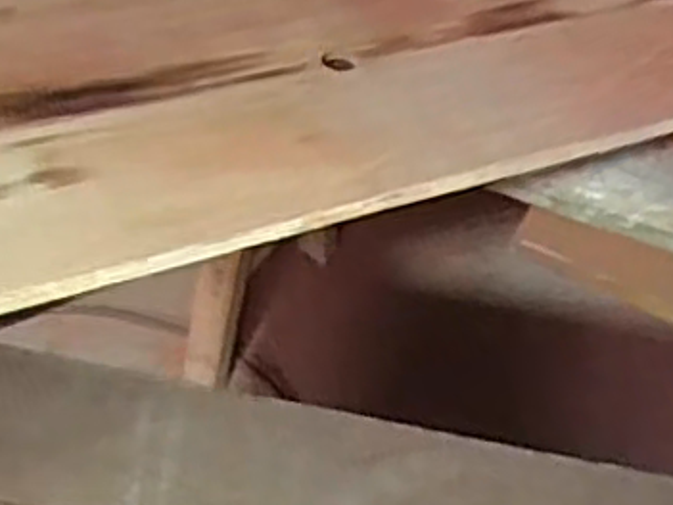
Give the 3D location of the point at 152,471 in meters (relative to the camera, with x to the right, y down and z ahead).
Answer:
(-0.071, 0.084, 0.427)

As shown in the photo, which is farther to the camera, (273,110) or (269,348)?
(269,348)

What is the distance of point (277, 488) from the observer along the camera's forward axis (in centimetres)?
42.7

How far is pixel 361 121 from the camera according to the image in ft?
1.69

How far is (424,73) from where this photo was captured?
1.836ft

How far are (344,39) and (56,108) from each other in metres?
0.16

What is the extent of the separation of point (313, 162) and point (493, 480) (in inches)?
6.00

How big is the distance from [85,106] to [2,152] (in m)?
0.05

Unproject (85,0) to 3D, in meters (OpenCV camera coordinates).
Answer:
(-0.129, -0.129, 0.573)

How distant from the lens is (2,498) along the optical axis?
0.41 metres

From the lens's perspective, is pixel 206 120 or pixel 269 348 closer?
pixel 206 120

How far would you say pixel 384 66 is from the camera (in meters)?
0.56

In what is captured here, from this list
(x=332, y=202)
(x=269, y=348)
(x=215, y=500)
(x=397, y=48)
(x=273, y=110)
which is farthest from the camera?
(x=269, y=348)

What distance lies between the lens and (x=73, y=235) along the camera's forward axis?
0.43 meters

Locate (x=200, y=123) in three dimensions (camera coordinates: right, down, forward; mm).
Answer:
(-61, -58, 503)

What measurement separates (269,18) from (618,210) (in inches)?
9.31

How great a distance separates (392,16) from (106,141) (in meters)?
0.19

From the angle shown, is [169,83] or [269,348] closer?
[169,83]

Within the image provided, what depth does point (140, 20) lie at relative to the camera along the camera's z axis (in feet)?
1.89

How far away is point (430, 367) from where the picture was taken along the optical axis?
1.48 m

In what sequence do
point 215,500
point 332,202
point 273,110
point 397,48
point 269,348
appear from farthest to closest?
point 269,348 → point 397,48 → point 273,110 → point 332,202 → point 215,500

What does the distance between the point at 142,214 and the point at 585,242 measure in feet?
1.48

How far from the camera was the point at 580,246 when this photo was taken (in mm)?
825
